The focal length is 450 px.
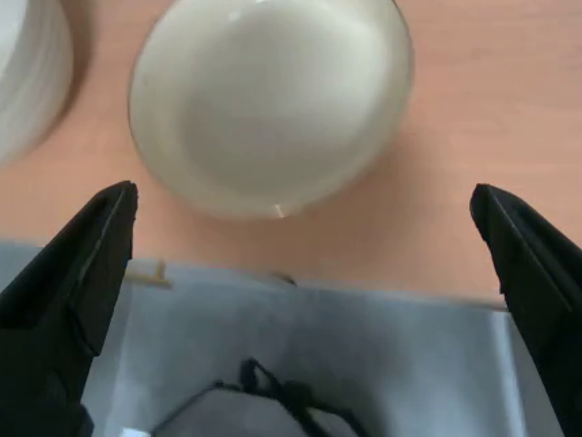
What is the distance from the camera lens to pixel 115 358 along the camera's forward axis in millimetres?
1046

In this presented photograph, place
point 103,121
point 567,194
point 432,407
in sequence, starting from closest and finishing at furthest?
1. point 567,194
2. point 103,121
3. point 432,407

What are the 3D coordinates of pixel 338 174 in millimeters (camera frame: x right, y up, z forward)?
(24, 23, 232)

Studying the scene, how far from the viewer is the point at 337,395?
944mm

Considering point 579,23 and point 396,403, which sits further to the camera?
point 396,403

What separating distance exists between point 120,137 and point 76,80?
61mm

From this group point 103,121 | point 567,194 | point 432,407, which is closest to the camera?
point 567,194

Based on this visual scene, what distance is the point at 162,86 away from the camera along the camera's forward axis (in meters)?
0.272

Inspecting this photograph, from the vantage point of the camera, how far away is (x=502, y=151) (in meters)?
0.221

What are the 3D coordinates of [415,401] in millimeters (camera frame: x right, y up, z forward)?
(250, -367, 912)

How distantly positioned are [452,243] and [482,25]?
12.5 centimetres

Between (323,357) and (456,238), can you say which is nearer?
(456,238)

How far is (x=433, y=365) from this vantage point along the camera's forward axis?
918 mm

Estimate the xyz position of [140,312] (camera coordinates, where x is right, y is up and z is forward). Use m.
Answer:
(-0.369, -0.230, 1.075)

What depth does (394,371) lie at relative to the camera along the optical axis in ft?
3.054

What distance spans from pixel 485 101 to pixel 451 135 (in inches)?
1.01

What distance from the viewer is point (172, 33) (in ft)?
0.918

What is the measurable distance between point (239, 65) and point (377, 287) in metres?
0.154

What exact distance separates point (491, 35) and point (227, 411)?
2.324 ft

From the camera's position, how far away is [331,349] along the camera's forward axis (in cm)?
96.5

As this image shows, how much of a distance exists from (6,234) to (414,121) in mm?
248

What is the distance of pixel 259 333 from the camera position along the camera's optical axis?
100.3cm
